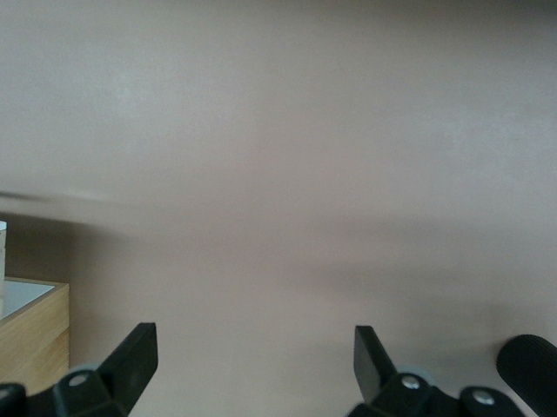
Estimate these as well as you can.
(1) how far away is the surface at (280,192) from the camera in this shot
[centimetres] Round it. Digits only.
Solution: 50
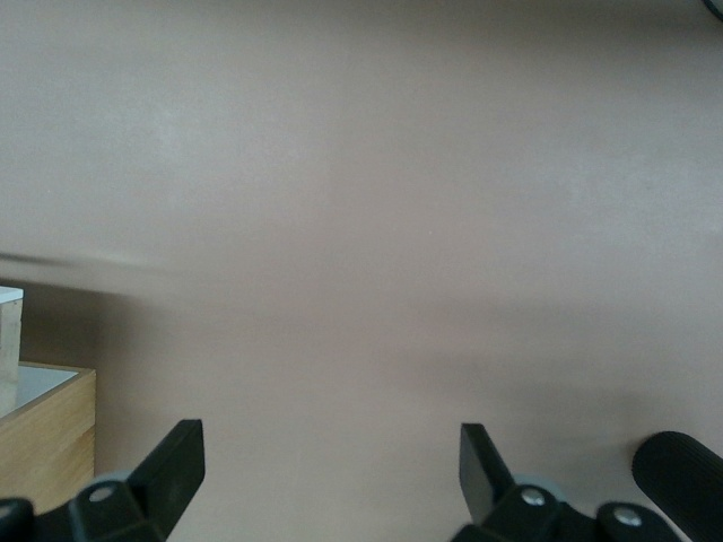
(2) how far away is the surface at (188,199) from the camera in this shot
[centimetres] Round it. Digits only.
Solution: 51
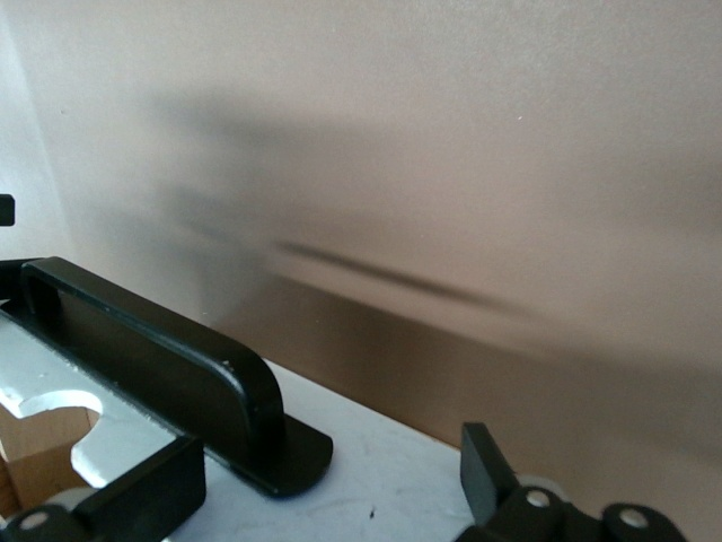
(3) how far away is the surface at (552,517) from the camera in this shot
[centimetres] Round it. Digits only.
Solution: 10
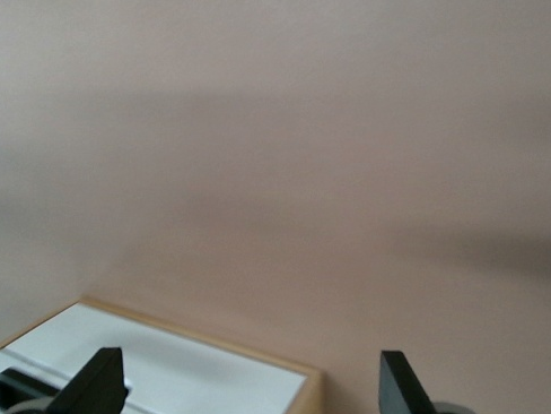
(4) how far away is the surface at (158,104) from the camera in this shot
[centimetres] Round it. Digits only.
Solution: 41
